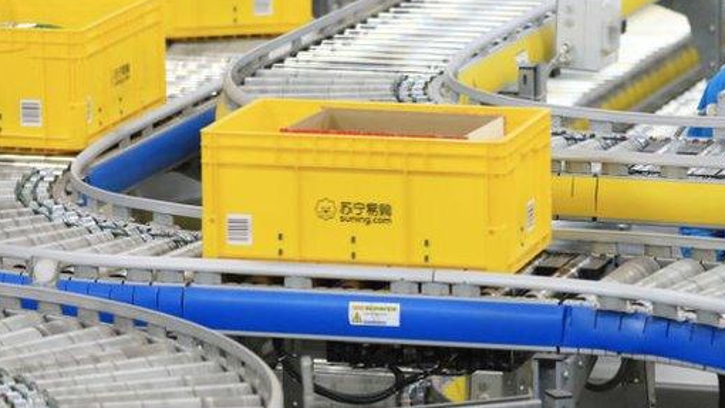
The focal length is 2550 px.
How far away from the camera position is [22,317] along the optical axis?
21.8ft

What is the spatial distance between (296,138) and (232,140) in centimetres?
18

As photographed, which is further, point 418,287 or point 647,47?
point 647,47

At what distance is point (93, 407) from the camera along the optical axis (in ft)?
19.3

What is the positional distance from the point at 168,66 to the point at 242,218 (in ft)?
11.6

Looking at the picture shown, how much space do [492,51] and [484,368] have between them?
2.83 m

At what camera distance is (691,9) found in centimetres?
1123

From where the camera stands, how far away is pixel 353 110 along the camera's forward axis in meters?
6.99

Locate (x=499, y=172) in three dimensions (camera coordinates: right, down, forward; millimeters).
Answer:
(350, -80, 6498)

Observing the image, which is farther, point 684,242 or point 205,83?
point 205,83

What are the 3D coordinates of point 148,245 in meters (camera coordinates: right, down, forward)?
(-0.61, 0.12, 7.27)

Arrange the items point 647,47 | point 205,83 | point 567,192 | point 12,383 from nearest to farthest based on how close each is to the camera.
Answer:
point 12,383
point 567,192
point 205,83
point 647,47

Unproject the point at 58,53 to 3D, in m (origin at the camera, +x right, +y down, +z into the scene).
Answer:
(-0.98, -0.49, 8.32)

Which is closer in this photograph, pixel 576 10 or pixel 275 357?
pixel 275 357

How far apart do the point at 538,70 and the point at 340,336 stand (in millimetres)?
2372

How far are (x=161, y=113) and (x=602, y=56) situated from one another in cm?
189

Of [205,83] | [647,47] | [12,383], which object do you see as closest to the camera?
[12,383]

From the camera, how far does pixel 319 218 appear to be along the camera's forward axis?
671cm

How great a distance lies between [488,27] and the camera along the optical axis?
10158mm

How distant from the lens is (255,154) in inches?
263

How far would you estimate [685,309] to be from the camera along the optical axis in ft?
21.4

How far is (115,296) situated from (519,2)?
406 cm

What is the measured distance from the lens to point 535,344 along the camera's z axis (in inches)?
261
